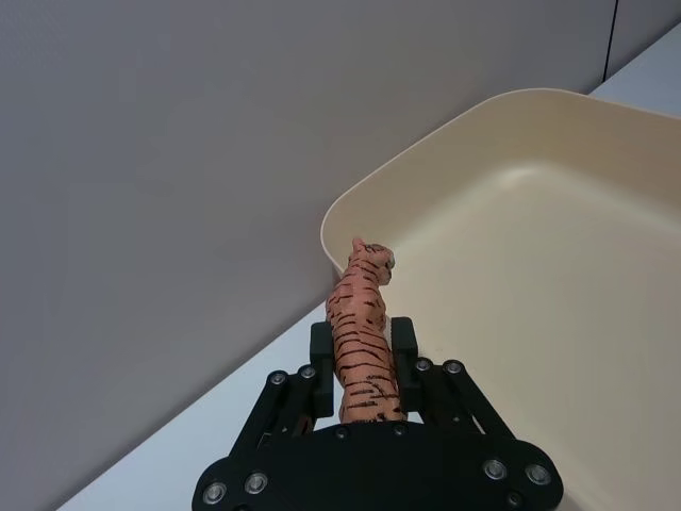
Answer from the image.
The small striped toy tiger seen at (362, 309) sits 16.3 cm from the camera.
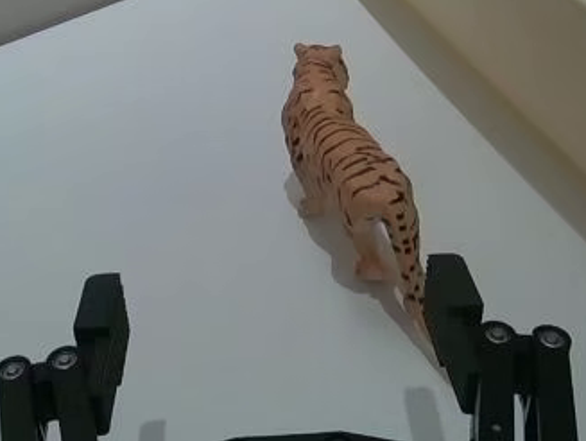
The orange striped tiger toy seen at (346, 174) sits 21.9 cm from the camera.
